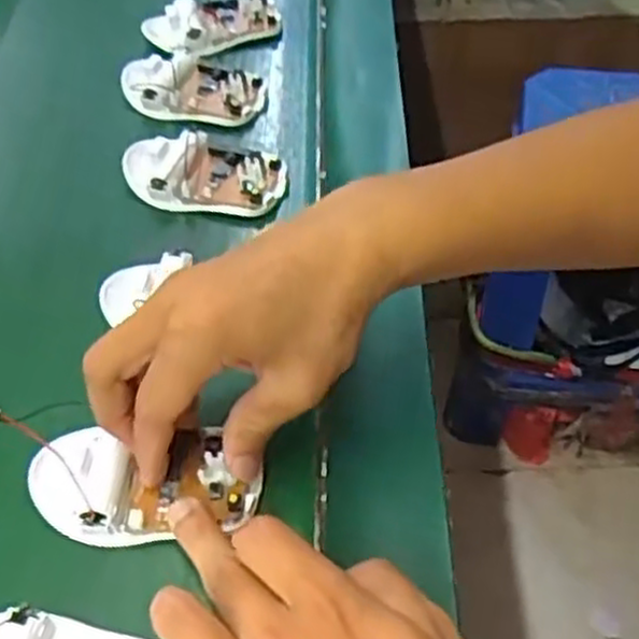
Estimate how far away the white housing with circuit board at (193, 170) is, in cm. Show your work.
Edges: (120, 165), (287, 180)
True size ~ 9.9 cm
Size in the image = sqrt((287 - 120)**2 + (180 - 165)**2) = 168 px
Focal length ~ 820 px
Distance = focal length * true size / size in the image = 820 * 9.9 / 168 = 48.3 cm
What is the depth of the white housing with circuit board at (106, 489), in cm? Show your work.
Edges: (26, 486), (262, 486)
True size ~ 10.1 cm
Size in the image = 262 - 26 = 236 px
Distance = focal length * true size / size in the image = 820 * 10.1 / 236 = 35.1 cm
